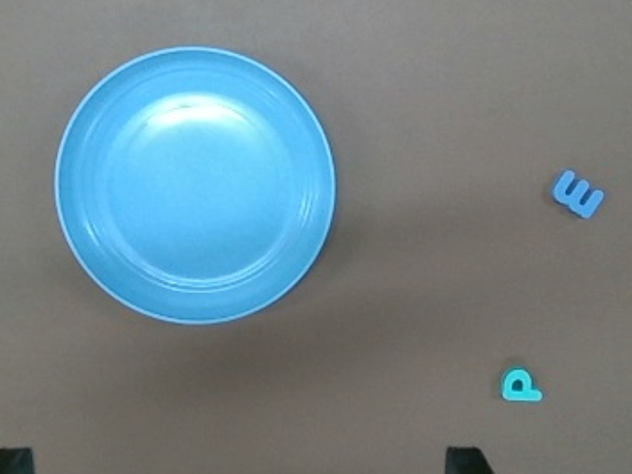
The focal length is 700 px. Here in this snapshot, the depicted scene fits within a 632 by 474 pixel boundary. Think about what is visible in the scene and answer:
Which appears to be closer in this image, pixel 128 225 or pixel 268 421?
pixel 128 225

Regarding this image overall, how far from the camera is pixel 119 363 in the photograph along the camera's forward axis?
0.531 meters

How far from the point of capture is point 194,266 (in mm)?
513

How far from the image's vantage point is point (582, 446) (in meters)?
0.574

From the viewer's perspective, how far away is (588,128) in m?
0.525

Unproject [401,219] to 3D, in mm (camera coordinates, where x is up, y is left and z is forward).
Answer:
(13, -63, 527)

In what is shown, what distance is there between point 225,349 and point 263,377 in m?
0.037

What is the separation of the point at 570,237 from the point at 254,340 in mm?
254

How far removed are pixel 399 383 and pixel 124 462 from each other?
0.732 feet

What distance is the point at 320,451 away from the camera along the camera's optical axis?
0.557 meters

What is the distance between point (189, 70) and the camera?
481 mm

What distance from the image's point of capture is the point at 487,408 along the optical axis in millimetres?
561

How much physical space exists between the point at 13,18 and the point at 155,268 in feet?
0.673

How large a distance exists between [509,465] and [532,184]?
227 mm

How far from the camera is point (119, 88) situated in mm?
473

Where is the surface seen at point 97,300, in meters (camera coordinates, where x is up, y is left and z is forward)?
(-0.048, 0.165, 0.520)

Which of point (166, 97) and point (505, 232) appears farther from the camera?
point (505, 232)

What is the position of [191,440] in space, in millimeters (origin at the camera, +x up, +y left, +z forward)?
(-158, 98, 547)

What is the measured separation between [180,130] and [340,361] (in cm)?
21.4

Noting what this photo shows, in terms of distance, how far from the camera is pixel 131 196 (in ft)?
1.638

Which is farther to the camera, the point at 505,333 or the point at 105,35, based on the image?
the point at 505,333
